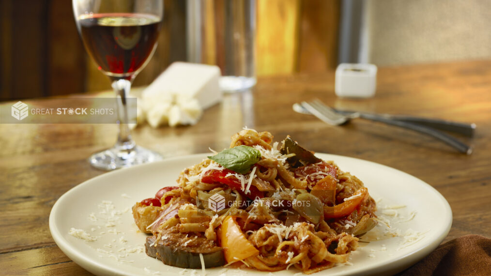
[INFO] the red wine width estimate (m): 0.06
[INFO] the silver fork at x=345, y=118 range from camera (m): 0.90
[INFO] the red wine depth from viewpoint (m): 0.71
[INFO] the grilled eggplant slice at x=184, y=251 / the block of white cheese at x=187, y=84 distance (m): 0.47
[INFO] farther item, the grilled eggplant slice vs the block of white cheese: block of white cheese
